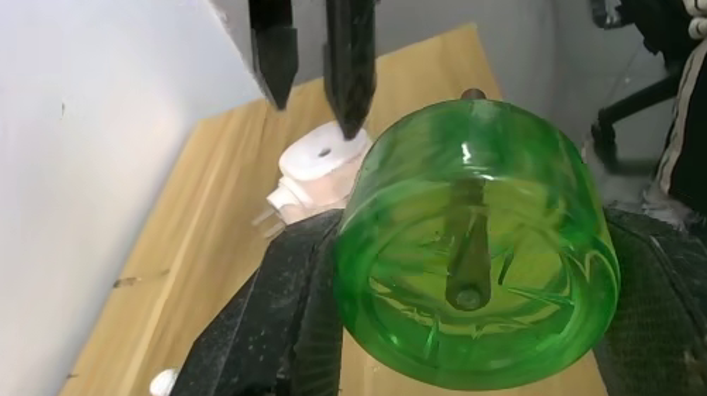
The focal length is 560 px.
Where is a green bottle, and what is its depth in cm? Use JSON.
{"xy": [477, 276], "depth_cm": 7.9}
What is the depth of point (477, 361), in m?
0.087
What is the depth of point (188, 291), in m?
0.337
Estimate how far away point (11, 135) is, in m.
0.364
